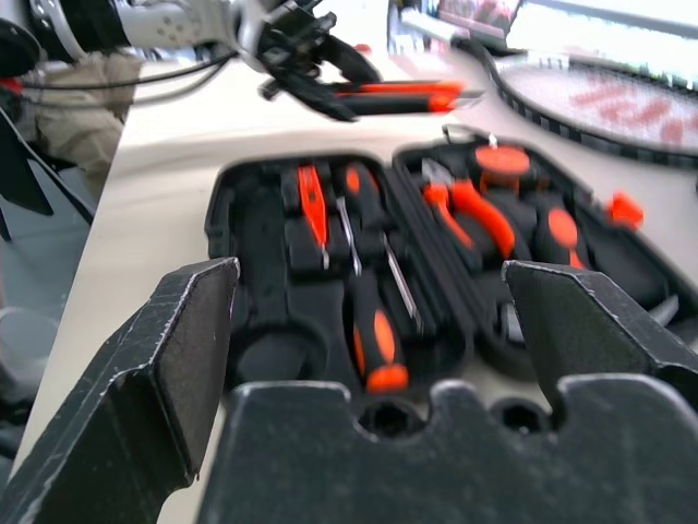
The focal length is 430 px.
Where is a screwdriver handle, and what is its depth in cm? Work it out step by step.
Location: (376, 343)
Opposite edges: (353, 337), (393, 327)
Apparent span = sqrt((393 - 353)^2 + (337 - 327)^2) = 41 px
Actual span ≈ 2.3 cm
Distance = focal length * actual span / apparent span = 430 * 2.3 / 41 = 24.1 cm
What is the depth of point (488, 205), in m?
0.323
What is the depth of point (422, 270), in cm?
27.7
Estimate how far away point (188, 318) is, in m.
0.070
